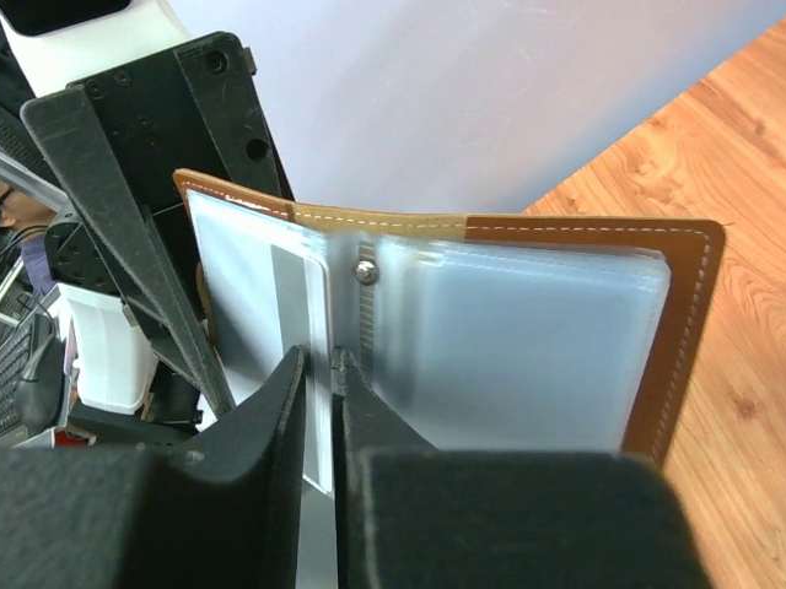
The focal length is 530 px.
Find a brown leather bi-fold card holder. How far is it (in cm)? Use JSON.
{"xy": [517, 319], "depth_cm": 11.9}
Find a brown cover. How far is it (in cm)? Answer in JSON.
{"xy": [688, 239], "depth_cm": 10.5}
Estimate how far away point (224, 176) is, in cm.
18.6
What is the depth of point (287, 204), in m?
0.13
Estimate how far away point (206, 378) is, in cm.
16.5
